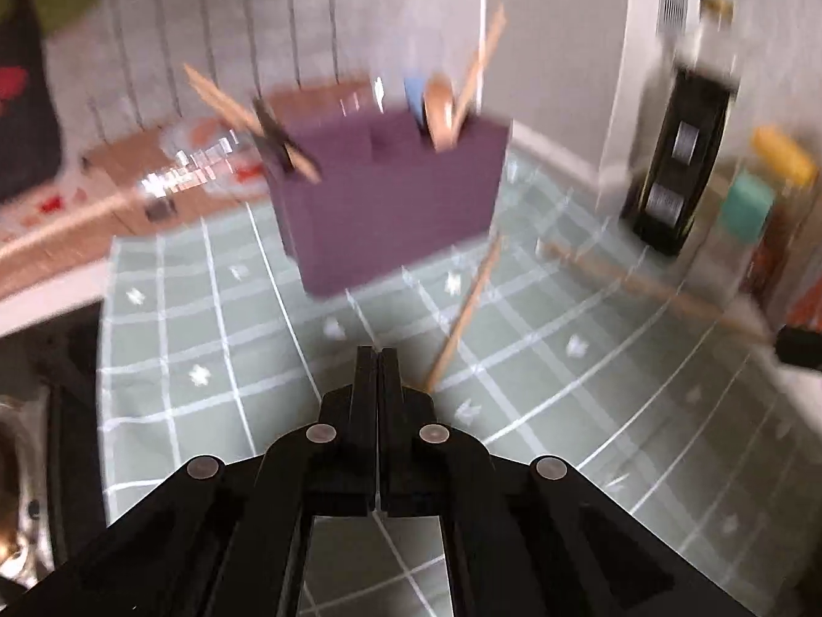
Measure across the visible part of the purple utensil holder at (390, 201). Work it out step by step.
Physical size ≈ 12.8 cm
Edge pixels: (377, 112), (414, 262)
Size in the image = √((414 − 377)² + (262 − 112)²) = 154 px
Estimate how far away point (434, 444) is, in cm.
7.1
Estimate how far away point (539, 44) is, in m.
0.321
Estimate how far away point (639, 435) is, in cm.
17.8
